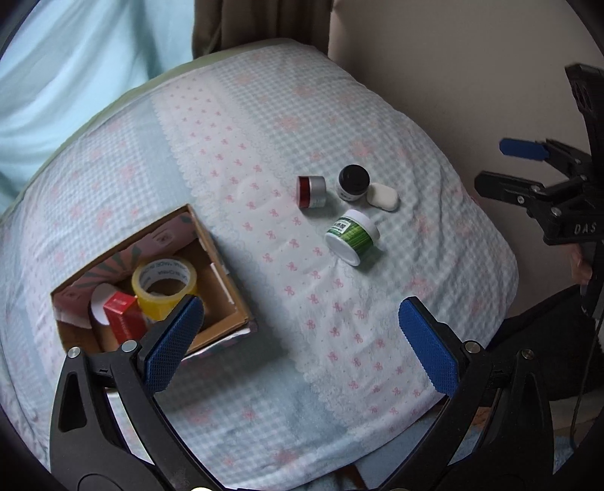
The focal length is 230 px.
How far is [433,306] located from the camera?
0.333 meters

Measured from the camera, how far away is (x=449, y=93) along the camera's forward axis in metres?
0.453

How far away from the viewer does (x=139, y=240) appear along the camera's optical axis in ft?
0.835

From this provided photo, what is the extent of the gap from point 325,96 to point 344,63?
403 millimetres

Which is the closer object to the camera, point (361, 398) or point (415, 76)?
point (361, 398)

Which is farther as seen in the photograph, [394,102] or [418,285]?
[394,102]

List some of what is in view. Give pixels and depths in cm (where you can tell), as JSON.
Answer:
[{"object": "white case", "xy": [383, 196], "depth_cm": 38.9}, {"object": "black-lidded jar", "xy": [354, 182], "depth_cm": 36.4}, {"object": "green-and-white jar", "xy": [353, 237], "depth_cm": 31.3}, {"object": "red carton", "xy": [125, 315], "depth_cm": 22.2}, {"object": "yellow tape roll", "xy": [164, 286], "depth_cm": 31.5}, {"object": "open cardboard box", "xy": [223, 286]}]

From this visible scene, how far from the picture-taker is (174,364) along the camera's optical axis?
0.253ft

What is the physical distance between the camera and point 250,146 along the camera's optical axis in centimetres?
41.4

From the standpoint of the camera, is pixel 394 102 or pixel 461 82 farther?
pixel 394 102

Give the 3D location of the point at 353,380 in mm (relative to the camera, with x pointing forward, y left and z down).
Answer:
(292, -76, 223)

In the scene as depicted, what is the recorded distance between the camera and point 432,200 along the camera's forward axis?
0.406 metres

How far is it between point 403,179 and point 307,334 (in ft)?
1.089

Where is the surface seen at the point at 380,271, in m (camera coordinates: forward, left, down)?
(0.355, -0.125, 0.063)

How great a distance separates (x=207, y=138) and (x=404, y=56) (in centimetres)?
59.8

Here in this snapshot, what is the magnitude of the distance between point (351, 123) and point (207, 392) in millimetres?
566

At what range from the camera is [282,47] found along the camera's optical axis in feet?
1.780

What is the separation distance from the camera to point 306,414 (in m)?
0.267
